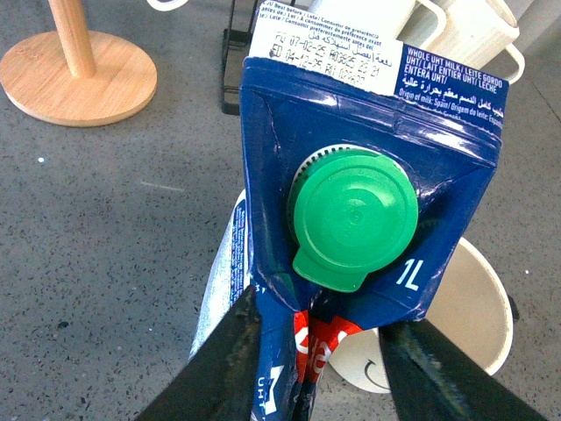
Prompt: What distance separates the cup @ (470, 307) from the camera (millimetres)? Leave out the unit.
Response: 216

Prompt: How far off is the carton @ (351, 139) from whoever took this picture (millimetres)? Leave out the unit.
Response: 82

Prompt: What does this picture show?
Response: A blue and white carton with a green cap is seen from above on a dark grey surface, with white cups and a round wooden base with a post nearby, and dark gripper fingers at the bottom edge.

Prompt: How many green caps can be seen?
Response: There is one green cap.

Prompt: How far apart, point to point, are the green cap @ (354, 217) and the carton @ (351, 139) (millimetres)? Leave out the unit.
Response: 18

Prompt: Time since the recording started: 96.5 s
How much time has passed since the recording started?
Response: 96.5 s

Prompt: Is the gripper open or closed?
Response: The gripper looks open, with a gap between its two fingers.

